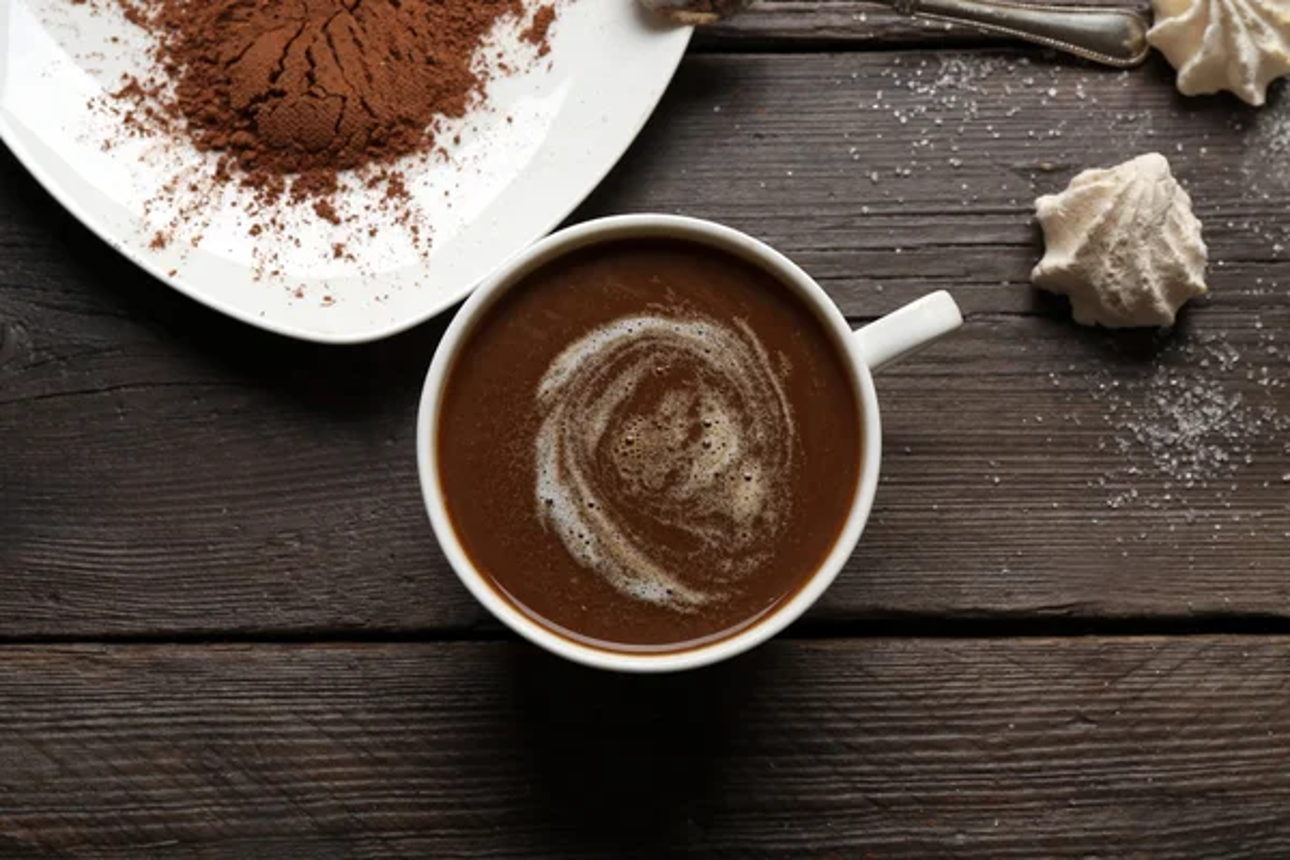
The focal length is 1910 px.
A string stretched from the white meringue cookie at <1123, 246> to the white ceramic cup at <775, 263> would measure 0.087 m.
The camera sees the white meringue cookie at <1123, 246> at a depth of 0.409 m.
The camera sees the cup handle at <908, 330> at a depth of 0.371 m.
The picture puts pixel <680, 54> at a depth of 0.409 m.
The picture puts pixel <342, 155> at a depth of 0.410 m.
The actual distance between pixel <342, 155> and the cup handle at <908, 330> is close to 0.128 m.
